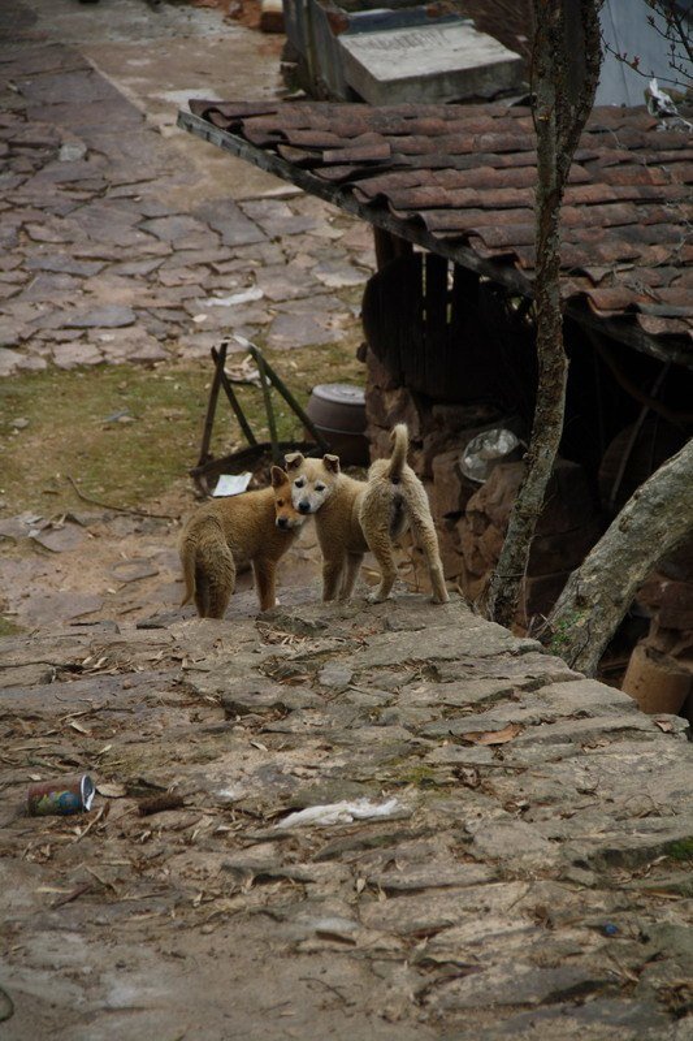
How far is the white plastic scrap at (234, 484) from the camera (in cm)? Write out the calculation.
Edge pixels: (212, 496), (252, 473)
Real size ≈ 41.2 cm
Size in pixels = √((252 - 212)² + (496 - 473)²) = 46 px
Focal length ≈ 2510 px
Distance from the camera = focal length · real size / size in pixels = 2510 · 41.2 / 46 = 2248.1 cm
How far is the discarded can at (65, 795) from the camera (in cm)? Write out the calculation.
Edge pixels: (26, 805), (95, 791)
Real size ≈ 22.8 cm
Size in pixels = √((95 - 26)² + (805 - 791)²) = 70 px
Distance from the camera = focal length · real size / size in pixels = 2510 · 22.8 / 70 = 817.5 cm
